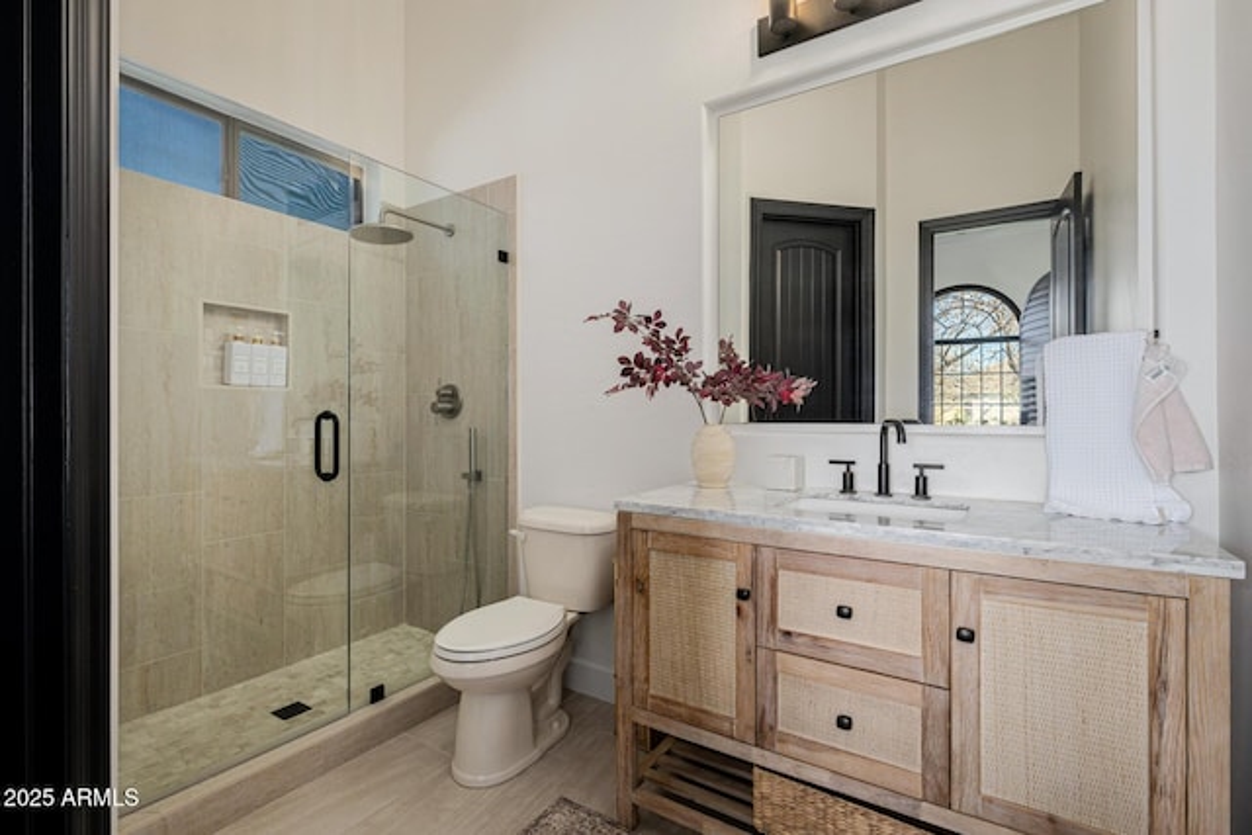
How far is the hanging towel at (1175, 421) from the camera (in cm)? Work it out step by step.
Endpoints: (1151, 338), (1191, 473)
Actual size ≈ 30.1 cm
Apparent size = √((1191 - 1151)² + (473 - 338)²) = 141 px
Focal length ≈ 570 px
Depth = focal length · actual size / apparent size = 570 · 30.1 / 141 = 121.7 cm
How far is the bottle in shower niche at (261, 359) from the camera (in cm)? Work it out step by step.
Endpoints: (260, 337), (259, 386)
Actual size ≈ 19.7 cm
Apparent size = √((260 - 259)² + (386 - 337)²) = 49 px
Depth = focal length · actual size / apparent size = 570 · 19.7 / 49 = 229.2 cm
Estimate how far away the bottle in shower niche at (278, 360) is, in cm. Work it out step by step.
Endpoints: (279, 333), (278, 387)
Actual size ≈ 21.6 cm
Apparent size = √((279 - 278)² + (387 - 333)²) = 54 px
Depth = focal length · actual size / apparent size = 570 · 21.6 / 54 = 228.0 cm
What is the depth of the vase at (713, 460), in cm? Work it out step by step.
Endpoints: (713, 424), (713, 489)
Actual size ≈ 20.1 cm
Apparent size = 489 - 424 = 65 px
Depth = focal length · actual size / apparent size = 570 · 20.1 / 65 = 176.3 cm
